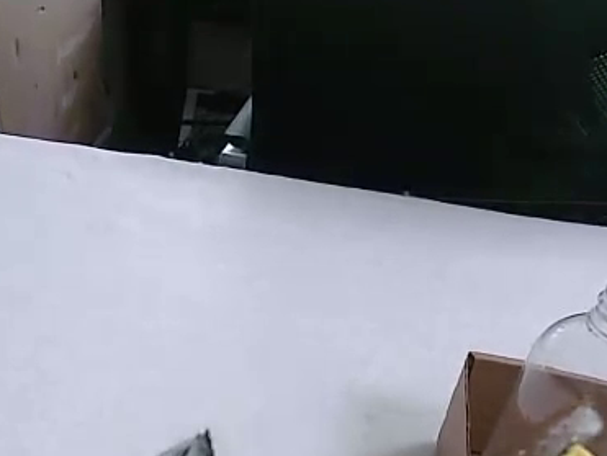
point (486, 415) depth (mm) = 359
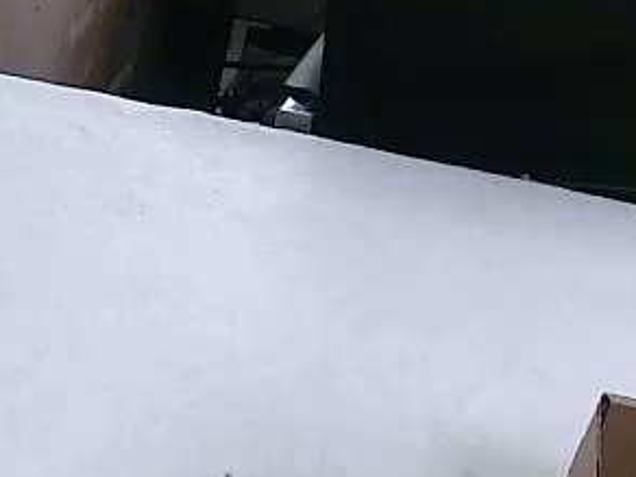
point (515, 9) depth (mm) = 678
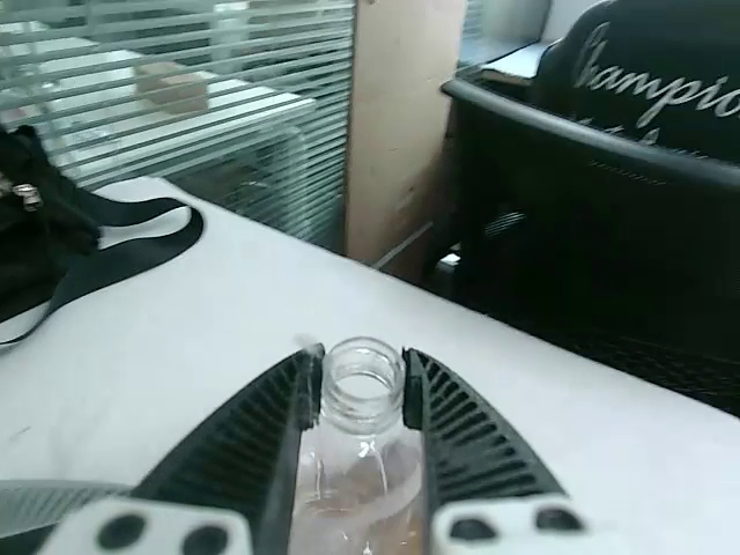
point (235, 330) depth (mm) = 497
